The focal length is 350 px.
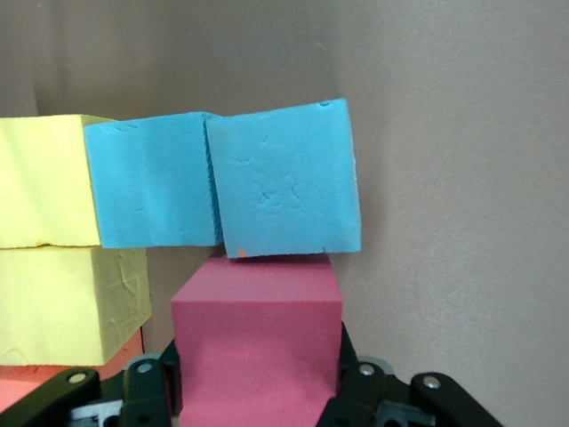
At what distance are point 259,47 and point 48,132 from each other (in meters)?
0.113

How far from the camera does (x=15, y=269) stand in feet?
0.556

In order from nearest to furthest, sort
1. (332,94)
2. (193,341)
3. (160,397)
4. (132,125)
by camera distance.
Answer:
(160,397), (193,341), (132,125), (332,94)

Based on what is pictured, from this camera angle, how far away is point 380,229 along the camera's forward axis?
0.630 ft

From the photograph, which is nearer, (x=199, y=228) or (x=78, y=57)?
(x=199, y=228)

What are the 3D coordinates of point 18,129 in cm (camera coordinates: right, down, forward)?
(-12.5, -4.1, 15.9)

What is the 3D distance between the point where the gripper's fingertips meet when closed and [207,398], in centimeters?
4.5

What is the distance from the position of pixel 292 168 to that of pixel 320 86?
0.240 feet

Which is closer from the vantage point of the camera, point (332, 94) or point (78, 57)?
point (332, 94)

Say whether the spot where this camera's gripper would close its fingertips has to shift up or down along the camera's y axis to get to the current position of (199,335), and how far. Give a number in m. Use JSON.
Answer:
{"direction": "up", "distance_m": 0.021}

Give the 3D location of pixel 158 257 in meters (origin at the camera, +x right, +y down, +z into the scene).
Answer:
(-0.084, 0.026, 0.224)

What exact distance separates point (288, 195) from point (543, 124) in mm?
133

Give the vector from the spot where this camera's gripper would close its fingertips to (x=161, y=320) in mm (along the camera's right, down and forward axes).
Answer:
(-75, 8, 68)

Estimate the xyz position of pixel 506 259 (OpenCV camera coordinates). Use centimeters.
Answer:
(11.6, 2.2, 18.1)

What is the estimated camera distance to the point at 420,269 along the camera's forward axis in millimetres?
191

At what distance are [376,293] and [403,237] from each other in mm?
36

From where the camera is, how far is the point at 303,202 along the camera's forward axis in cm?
13.7

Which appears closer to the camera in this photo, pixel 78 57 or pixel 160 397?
pixel 160 397

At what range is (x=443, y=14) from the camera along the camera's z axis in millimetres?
168

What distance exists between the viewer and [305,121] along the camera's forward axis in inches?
5.17

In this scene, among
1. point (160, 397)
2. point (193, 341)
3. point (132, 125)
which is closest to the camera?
point (160, 397)

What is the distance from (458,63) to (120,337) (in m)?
0.232

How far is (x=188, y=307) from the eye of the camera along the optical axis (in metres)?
0.117

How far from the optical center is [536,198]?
173 millimetres

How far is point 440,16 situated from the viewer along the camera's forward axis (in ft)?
0.551

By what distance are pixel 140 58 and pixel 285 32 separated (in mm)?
89

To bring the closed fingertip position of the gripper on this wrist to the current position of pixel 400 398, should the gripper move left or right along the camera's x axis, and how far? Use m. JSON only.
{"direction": "right", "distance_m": 0.046}
